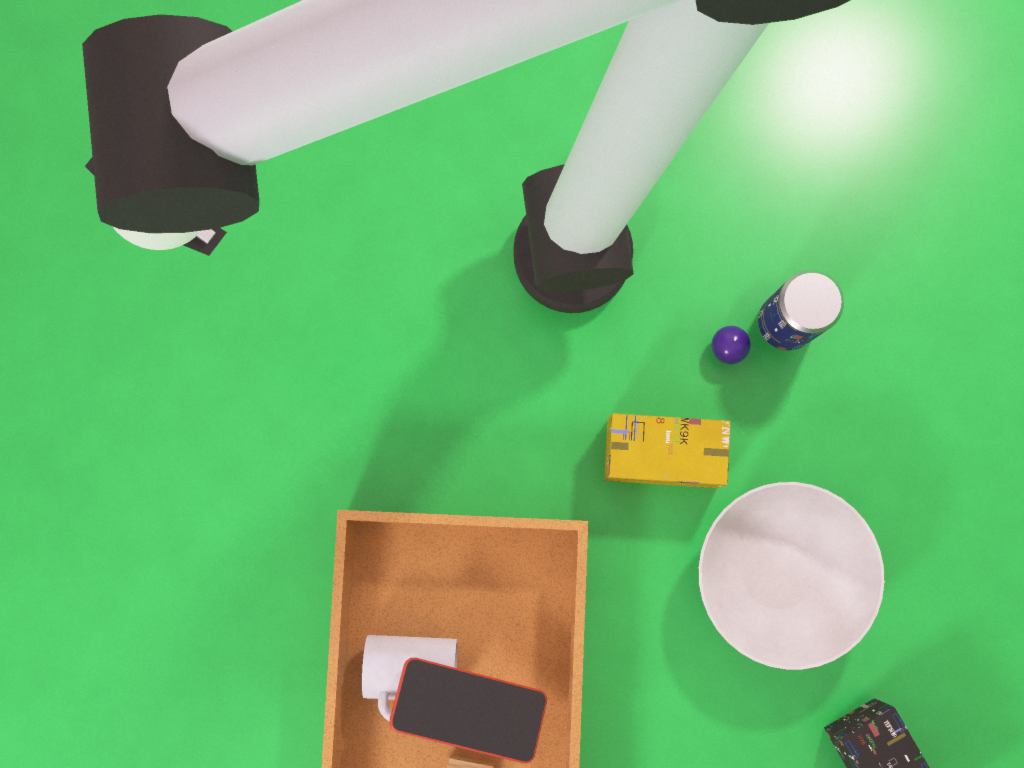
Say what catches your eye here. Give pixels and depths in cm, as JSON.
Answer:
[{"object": "can", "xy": [801, 310], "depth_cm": 126.3}, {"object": "phone", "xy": [468, 710], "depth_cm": 125.9}]

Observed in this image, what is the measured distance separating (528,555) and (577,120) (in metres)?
0.495

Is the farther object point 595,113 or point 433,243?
point 433,243

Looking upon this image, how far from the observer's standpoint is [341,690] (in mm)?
1301

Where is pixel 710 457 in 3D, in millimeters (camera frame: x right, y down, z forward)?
(208, 77, 1296)

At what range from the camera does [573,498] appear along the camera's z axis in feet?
4.464

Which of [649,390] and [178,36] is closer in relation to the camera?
[178,36]

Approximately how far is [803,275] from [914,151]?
26.3 cm

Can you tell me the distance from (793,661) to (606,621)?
201 mm

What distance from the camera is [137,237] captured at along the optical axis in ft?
3.067

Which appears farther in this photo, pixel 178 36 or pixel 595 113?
pixel 595 113

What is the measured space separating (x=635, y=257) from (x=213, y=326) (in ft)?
1.573

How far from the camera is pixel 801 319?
49.66 inches

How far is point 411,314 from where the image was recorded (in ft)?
4.551

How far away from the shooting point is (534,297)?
1374mm

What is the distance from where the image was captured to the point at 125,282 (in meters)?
1.393

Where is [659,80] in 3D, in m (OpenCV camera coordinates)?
(0.094, -0.194, 0.791)

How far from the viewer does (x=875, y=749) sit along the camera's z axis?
1255 millimetres
